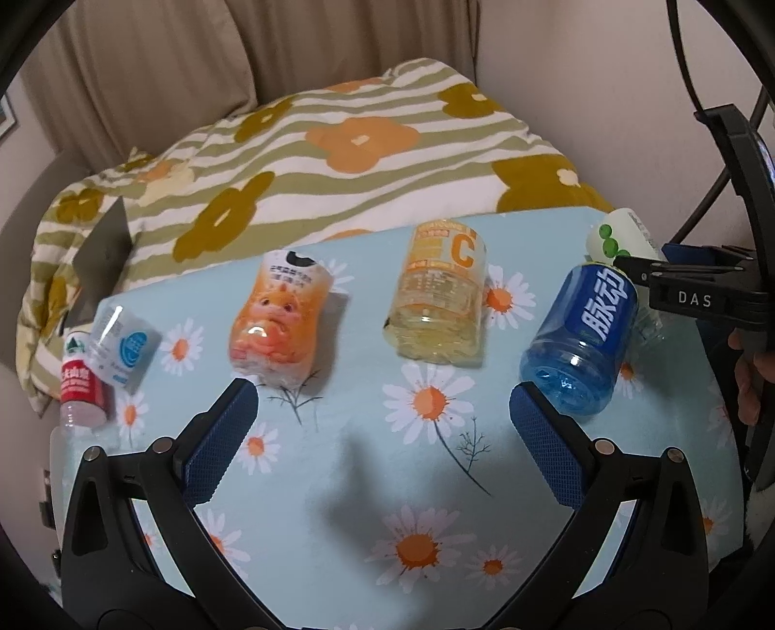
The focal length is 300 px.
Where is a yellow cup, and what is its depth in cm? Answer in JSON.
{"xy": [443, 291], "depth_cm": 16.6}
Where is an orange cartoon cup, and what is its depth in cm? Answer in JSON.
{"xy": [279, 322], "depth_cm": 17.0}
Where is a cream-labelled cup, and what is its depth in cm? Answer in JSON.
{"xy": [618, 238], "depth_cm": 17.9}
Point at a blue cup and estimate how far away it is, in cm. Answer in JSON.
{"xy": [584, 339], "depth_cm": 13.6}
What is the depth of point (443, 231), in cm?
18.8
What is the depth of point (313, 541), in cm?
14.2
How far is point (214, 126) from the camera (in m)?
0.96
